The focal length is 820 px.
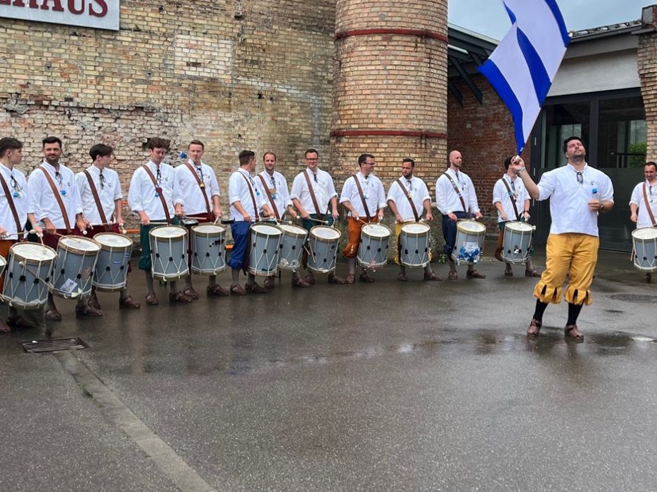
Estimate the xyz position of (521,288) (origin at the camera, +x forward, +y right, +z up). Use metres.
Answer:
(11.63, 2.74, -0.60)

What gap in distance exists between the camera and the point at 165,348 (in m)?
7.65

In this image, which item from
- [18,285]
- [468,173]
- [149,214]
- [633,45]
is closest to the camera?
[18,285]

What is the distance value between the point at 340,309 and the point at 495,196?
4184mm

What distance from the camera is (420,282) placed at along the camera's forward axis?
12236 mm

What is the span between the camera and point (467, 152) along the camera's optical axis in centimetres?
1985

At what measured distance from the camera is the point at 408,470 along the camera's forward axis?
4611 mm

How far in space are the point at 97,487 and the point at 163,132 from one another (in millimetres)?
10710

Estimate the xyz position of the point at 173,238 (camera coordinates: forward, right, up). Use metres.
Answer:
(9.59, -1.79, 0.09)

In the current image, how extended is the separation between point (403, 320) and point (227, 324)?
1921mm

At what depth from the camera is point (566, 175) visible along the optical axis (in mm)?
8099

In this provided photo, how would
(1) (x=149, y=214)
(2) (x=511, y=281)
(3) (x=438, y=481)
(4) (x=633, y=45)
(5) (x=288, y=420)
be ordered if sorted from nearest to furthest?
(3) (x=438, y=481) < (5) (x=288, y=420) < (1) (x=149, y=214) < (2) (x=511, y=281) < (4) (x=633, y=45)

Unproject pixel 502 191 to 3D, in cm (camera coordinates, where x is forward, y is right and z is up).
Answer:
(1271, 270, 85)

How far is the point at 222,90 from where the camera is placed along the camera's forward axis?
49.1ft

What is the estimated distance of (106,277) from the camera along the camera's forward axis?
8914 millimetres

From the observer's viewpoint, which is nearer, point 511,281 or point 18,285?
point 18,285

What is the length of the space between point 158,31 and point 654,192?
8686 millimetres

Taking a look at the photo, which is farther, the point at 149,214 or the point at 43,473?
the point at 149,214

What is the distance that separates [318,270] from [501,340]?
3.75 meters

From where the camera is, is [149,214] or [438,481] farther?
[149,214]

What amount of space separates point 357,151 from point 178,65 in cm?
352

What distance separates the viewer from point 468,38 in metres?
17.3

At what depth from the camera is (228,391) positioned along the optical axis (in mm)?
6205
